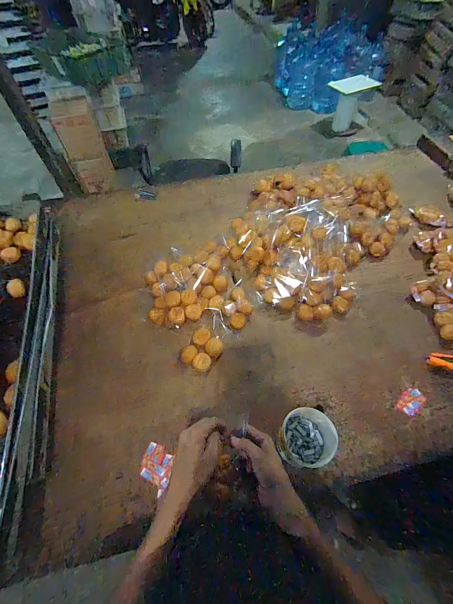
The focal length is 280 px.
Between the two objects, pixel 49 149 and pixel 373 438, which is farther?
pixel 49 149

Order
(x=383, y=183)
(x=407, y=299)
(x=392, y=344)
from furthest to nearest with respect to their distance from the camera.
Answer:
(x=383, y=183) > (x=407, y=299) > (x=392, y=344)

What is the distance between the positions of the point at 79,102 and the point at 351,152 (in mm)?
1943

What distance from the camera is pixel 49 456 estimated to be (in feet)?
2.124

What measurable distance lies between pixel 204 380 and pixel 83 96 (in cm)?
234.4

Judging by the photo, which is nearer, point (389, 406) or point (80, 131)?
point (389, 406)

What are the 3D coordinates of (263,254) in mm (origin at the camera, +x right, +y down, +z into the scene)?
(120, -154, 916)

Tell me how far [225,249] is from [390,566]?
0.876m

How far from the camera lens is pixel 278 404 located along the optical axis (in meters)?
0.725

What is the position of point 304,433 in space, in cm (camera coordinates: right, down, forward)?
(18.4, 30.9, 65.8)

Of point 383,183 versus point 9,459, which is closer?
point 9,459

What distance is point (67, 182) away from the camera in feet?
6.772

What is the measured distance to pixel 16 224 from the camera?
2.959 ft

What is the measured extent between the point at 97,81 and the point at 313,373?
7.987 ft

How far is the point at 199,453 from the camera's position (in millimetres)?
467

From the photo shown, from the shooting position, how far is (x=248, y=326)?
32.82 inches

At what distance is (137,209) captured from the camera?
111.6 cm

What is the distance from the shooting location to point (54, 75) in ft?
6.404

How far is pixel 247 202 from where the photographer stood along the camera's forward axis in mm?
1143

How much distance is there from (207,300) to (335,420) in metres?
0.480

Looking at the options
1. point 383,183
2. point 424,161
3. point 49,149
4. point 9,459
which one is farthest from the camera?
point 49,149

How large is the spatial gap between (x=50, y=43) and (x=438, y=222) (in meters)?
2.586

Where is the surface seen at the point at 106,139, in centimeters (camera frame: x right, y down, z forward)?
(-86.7, -117.9, 204.6)
